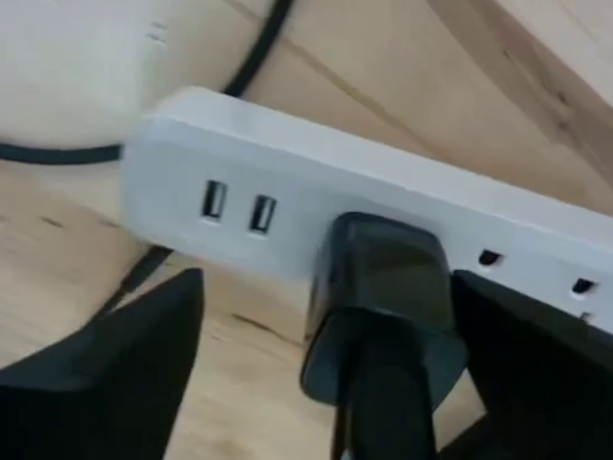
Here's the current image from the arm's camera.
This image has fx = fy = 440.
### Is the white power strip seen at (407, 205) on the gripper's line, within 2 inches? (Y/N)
Y

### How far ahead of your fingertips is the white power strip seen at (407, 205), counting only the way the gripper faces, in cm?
1.1 centimeters

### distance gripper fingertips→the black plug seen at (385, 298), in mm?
25 millimeters

